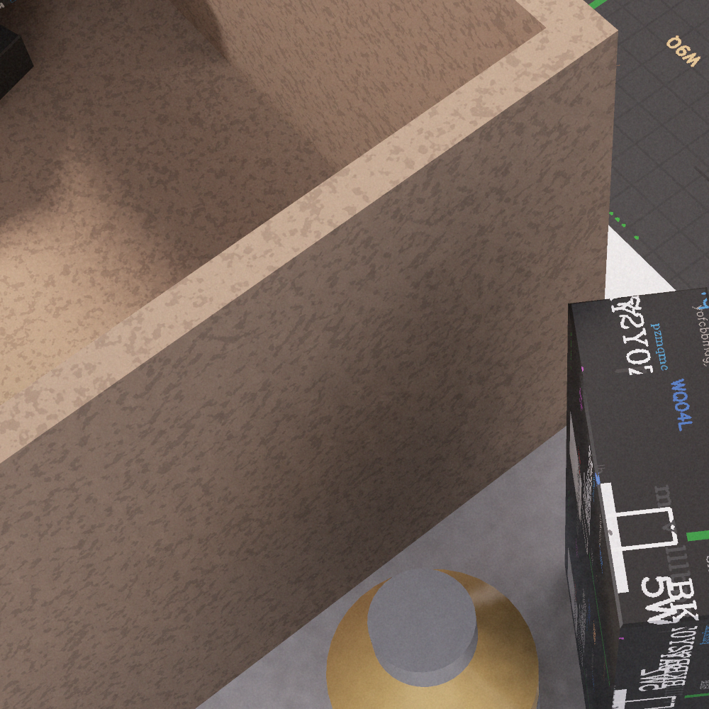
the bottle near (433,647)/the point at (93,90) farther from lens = The point at (93,90)
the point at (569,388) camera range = 18.8 in
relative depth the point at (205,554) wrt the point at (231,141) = -7.9 in
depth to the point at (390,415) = 20.9 in
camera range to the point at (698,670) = 17.1 in
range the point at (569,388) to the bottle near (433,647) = 3.3 in
